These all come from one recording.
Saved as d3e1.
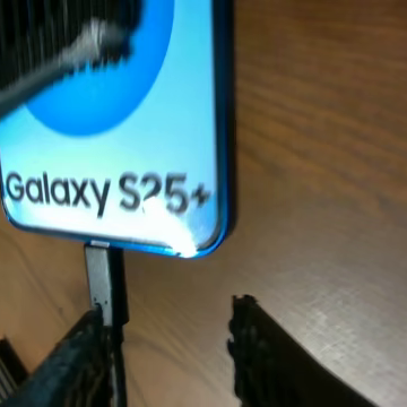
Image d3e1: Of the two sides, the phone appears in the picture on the left.
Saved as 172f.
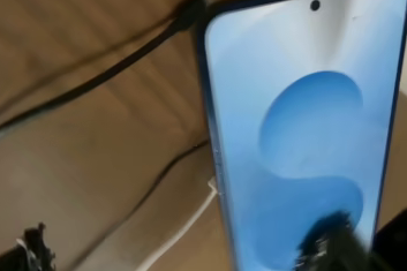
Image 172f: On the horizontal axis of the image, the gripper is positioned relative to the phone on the left.
